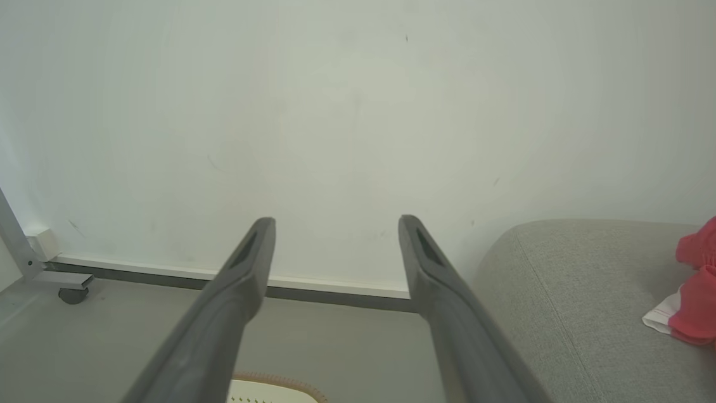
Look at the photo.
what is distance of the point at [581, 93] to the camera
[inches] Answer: 19.7
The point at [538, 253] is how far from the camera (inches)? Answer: 16.3
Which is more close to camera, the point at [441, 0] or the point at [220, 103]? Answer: point at [441, 0]
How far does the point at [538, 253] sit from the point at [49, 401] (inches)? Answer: 34.5
